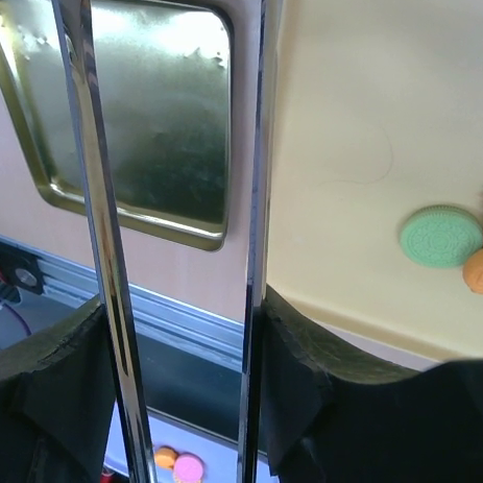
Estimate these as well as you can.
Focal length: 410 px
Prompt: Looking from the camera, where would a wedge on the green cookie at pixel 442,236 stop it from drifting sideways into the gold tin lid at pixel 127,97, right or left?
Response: left

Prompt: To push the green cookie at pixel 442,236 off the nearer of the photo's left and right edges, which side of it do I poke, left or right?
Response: left

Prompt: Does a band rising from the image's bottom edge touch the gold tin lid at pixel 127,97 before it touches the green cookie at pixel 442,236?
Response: no

